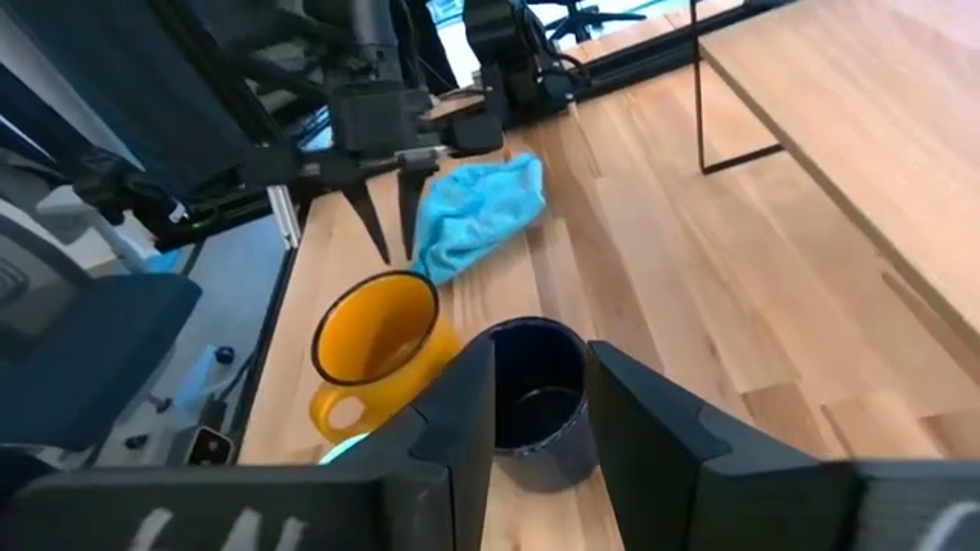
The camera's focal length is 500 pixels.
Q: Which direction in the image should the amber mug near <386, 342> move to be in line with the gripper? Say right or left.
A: right
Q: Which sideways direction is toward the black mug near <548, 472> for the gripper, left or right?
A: right
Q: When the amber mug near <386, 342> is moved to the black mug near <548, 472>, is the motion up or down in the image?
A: down
